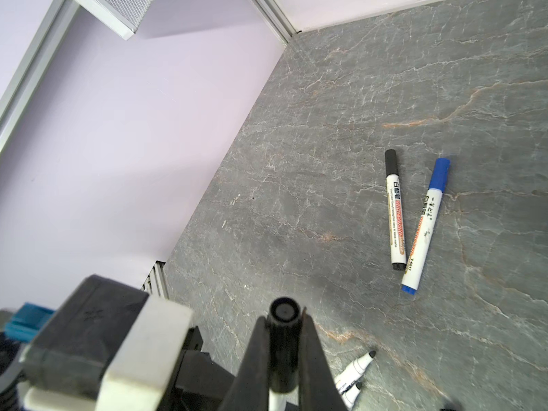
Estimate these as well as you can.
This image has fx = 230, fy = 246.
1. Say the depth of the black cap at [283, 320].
86 millimetres
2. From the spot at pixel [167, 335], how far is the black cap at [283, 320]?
46 millimetres
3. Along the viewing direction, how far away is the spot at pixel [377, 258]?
265 millimetres
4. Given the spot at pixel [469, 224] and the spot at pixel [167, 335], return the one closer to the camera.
the spot at pixel [167, 335]
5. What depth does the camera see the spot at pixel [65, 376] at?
76 millimetres
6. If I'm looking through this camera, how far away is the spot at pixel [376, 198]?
289 millimetres
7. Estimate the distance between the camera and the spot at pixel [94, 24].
449 millimetres
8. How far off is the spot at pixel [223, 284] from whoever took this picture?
447 millimetres
